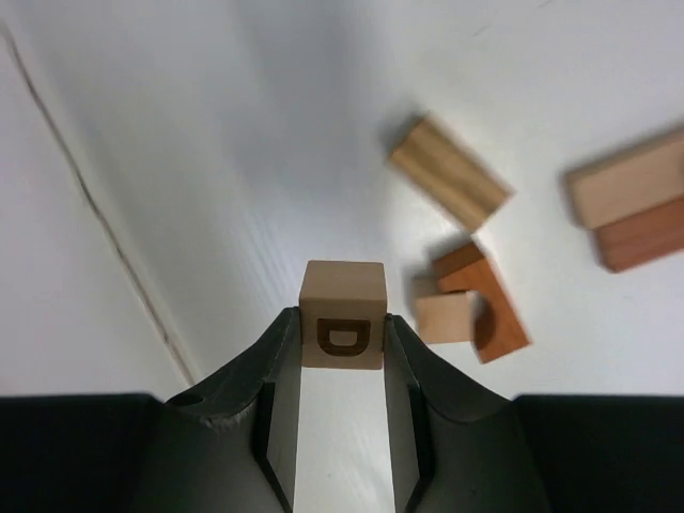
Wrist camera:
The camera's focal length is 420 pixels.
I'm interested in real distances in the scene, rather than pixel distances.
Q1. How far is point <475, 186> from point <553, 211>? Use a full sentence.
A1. Measured in 3D, the distance from point <475, 186> to point <553, 211> is 6.1 cm.

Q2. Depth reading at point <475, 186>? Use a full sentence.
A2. Along the camera's viewing axis, point <475, 186> is 20.8 cm out.

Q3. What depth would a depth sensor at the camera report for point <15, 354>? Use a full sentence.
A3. Looking through the camera, point <15, 354> is about 28.8 cm away.

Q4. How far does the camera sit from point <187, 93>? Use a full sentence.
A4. Point <187, 93> has a depth from the camera of 23.1 cm.

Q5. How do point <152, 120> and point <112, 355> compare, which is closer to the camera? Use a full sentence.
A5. Comparing point <152, 120> with point <112, 355>, the nearer to the camera is point <152, 120>.

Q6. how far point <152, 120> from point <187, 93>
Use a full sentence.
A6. The distance separating point <152, 120> and point <187, 93> is roughly 2.7 cm.

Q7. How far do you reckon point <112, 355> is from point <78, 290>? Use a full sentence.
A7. Point <112, 355> and point <78, 290> sit about 5.0 cm from each other.

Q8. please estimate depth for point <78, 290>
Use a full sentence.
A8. Looking through the camera, point <78, 290> is about 26.9 cm away.

